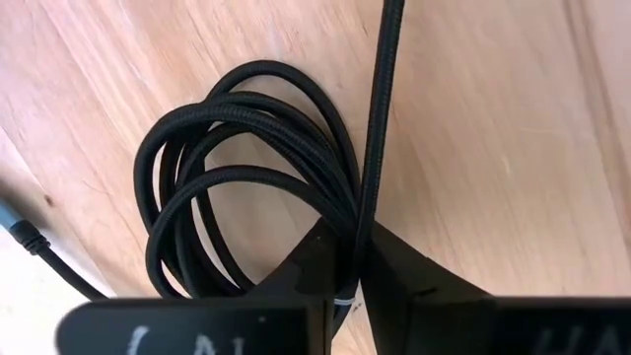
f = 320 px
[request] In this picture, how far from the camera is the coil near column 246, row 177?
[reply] 100 mm
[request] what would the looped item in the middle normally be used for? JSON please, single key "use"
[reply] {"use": "connecting devices to carry power or data"}
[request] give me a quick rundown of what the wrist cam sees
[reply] A black braided cord is bundled into loose loops, with one length running up out of the top of the frame. Dark gripper fingers come in from the bottom edge around the bundle. At the left edge there's a connector end with a bluish-grey part, partly cut off.
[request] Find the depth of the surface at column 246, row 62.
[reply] 101 mm
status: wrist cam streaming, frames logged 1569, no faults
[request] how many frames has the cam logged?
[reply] 1569 frames
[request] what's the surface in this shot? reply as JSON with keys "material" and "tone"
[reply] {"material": "wood or wood-look", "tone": "light"}
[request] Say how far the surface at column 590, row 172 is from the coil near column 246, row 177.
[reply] 103 mm
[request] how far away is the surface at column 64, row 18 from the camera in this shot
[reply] 111 mm
